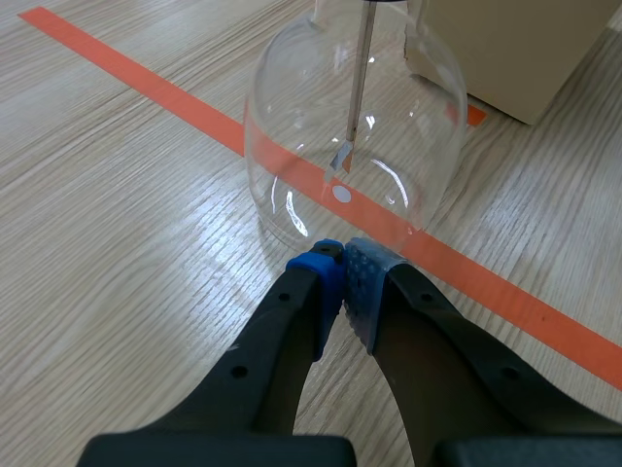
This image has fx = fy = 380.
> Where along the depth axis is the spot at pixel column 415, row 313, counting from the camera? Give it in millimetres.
It's roughly 99 millimetres from the lens.
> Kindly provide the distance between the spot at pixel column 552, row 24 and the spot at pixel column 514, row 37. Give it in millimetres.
Estimated: 20 millimetres.
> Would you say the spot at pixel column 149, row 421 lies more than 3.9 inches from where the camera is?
yes
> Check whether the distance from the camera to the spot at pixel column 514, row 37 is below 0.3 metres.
yes
